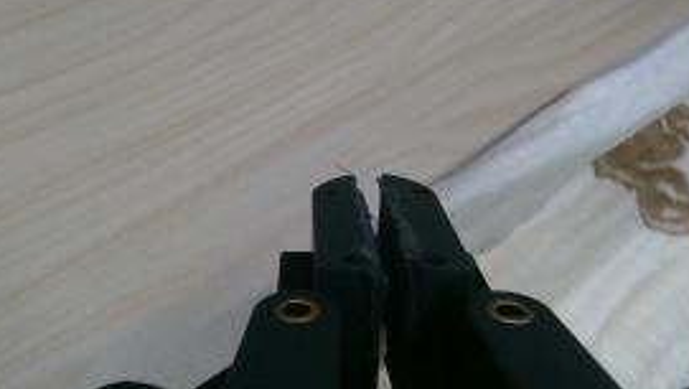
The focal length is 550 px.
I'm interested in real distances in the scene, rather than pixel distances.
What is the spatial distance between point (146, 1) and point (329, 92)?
0.095 metres

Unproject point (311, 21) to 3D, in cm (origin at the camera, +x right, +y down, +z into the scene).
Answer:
(-1.5, -7.5, 23.9)

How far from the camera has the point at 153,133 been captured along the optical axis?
194mm

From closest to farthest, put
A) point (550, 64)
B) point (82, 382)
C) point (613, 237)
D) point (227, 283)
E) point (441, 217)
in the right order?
1. point (441, 217)
2. point (82, 382)
3. point (227, 283)
4. point (613, 237)
5. point (550, 64)

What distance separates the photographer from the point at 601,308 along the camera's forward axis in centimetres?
17.2

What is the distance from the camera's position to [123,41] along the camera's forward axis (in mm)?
220

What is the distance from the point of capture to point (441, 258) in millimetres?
80

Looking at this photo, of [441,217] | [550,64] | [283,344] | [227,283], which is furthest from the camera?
[550,64]

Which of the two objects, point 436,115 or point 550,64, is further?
point 550,64

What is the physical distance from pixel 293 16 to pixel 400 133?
0.077 meters

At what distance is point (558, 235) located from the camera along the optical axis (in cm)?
18.6

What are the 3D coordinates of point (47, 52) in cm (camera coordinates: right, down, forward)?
(-11.8, -5.6, 21.2)

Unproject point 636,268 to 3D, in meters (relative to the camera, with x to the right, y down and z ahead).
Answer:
(0.094, 0.024, 0.182)

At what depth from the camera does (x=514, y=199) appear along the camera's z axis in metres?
0.187

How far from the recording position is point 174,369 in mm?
149

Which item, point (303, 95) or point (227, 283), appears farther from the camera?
point (303, 95)

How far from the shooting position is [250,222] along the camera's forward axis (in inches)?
6.99

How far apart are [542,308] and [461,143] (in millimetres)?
136

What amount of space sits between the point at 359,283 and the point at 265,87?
0.148 meters

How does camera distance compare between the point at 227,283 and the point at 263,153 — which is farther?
the point at 263,153

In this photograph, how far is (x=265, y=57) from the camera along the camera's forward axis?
8.76 inches

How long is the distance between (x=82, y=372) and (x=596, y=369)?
132 mm

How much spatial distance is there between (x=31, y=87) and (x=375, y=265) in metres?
0.178
